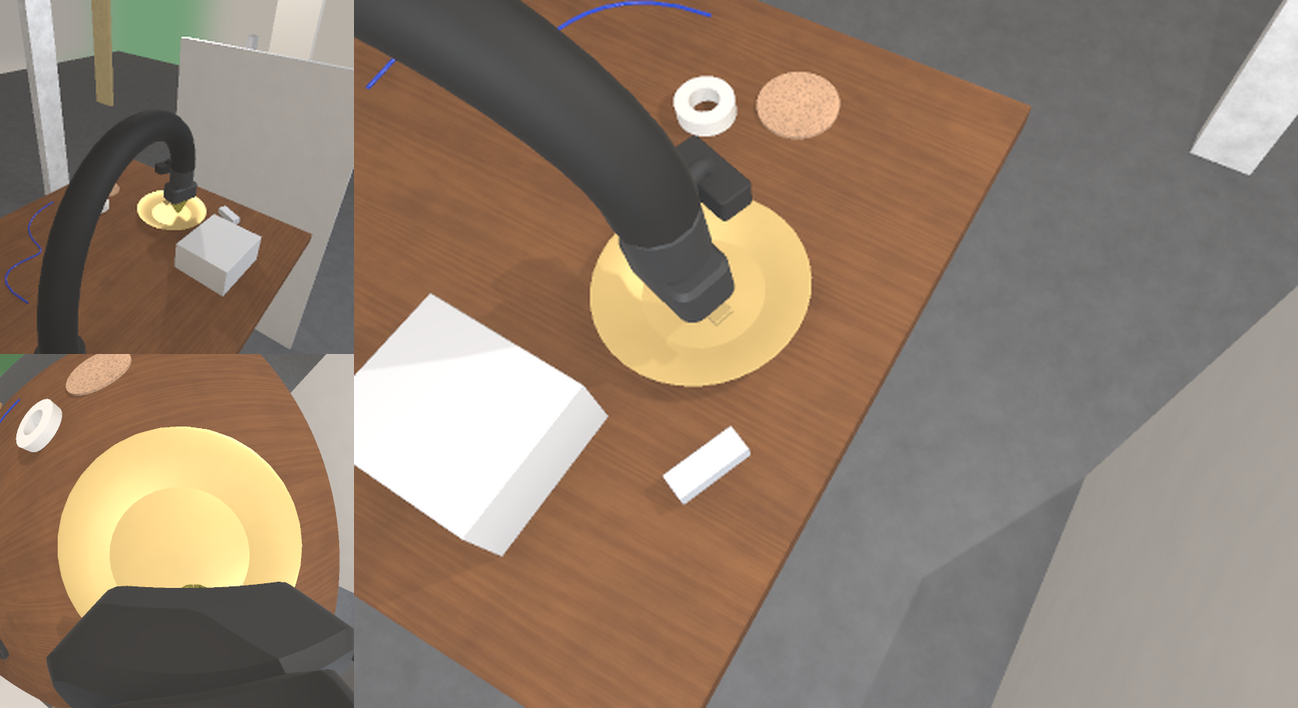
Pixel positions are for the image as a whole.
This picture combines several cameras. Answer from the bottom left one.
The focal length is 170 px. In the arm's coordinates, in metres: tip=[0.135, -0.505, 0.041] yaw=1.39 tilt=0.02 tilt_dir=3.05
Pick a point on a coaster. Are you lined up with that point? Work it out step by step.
Coaster: at (98, 372)
Where the gripper would land: (192, 583)
Error right in the image ≈ -0.102 m
Error up in the image ≈ 0.220 m
Image right, in the arm's axes = (cos(yaw), sin(yaw)) = (cos(1.39), sin(1.39)) = (0.180, 0.984)
Image up, in the arm's axes = (-sin(yaw), cos(yaw)) = (-0.984, 0.180)
Move = error right × image right + error up × image up = -0.102 × (0.180, 0.984) + 0.220 × (-0.984, 0.180) = (-0.235, -0.061) m
New position = tip + move = (0.135, -0.505) + (-0.235, -0.061) = (-0.100, -0.566) m
Length of the move = √((-0.235)² + (-0.061)²) = 0.243 m
Lined up (within 0.02 m)? 0.243 ≥ 0.02, so no
